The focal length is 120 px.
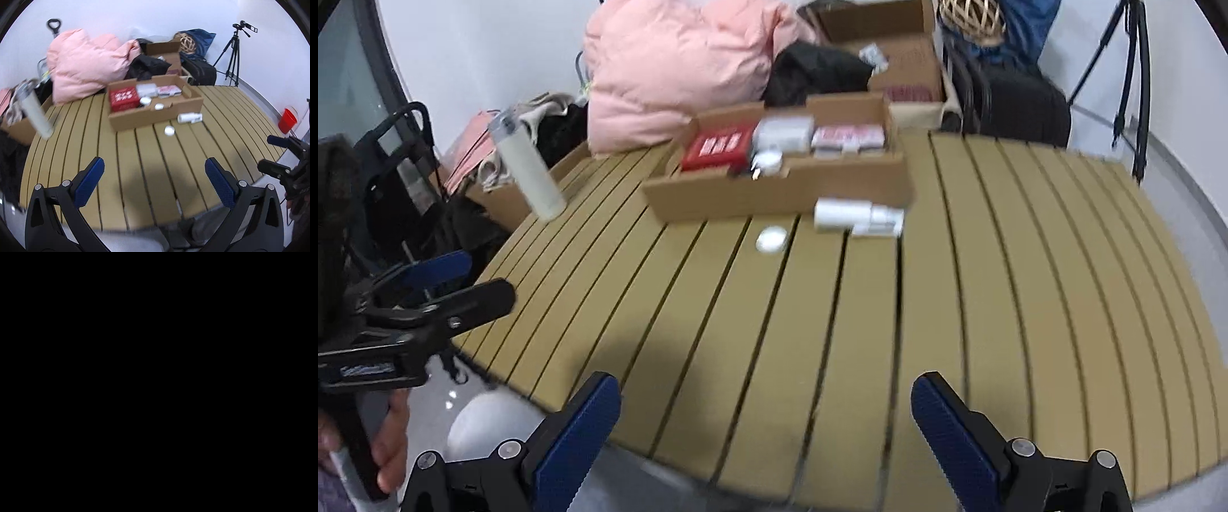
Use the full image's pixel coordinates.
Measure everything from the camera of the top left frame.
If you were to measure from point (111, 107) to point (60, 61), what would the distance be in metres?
0.345

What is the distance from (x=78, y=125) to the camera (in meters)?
0.364

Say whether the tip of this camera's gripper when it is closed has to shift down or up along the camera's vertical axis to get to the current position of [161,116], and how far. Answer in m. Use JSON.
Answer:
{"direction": "up", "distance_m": 0.056}

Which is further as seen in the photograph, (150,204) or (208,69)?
(208,69)

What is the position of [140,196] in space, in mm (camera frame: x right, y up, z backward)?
(-29, -158, -222)

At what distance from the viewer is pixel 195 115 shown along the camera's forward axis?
37.6 cm

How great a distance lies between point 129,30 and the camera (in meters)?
0.701

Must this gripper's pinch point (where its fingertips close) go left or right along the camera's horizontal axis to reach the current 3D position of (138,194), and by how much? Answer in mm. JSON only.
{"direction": "left", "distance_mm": 32}

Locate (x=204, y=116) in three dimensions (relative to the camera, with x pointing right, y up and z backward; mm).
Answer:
(185, 25, -406)

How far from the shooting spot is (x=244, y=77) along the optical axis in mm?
1676

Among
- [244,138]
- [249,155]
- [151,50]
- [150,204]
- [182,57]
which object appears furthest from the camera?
[182,57]

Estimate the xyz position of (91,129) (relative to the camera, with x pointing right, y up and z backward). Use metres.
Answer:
(-0.203, -0.019, -0.354)

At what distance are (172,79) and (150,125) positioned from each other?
262 millimetres

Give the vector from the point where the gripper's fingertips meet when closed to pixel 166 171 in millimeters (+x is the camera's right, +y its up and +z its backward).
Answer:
(30, -79, -136)

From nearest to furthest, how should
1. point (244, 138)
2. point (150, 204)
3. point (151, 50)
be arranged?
1. point (150, 204)
2. point (244, 138)
3. point (151, 50)

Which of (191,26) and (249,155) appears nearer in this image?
(249,155)

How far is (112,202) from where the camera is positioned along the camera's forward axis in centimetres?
20.7

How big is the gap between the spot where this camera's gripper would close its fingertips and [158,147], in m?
0.186

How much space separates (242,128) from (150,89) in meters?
0.396

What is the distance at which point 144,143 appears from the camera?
0.323m

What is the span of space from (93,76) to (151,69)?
0.858 ft

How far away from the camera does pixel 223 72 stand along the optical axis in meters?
1.122

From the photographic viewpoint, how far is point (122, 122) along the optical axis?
32.5 centimetres

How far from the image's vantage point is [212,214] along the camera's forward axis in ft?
0.603

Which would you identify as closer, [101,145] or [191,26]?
[101,145]

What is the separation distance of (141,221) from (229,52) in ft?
4.991

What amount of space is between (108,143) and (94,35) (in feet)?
2.841
